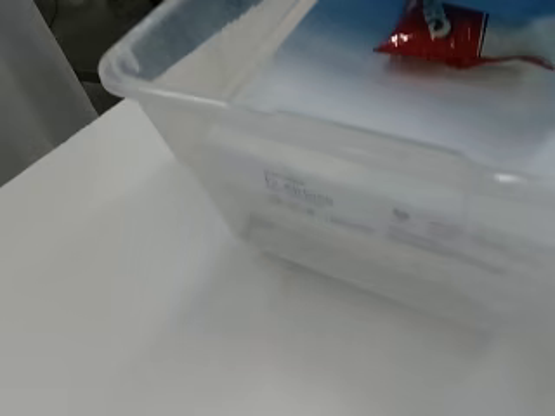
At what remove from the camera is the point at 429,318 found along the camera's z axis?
1.186 feet

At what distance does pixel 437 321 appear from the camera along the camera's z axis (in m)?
0.360

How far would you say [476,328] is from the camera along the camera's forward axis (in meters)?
0.353

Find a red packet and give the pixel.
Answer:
(443,40)
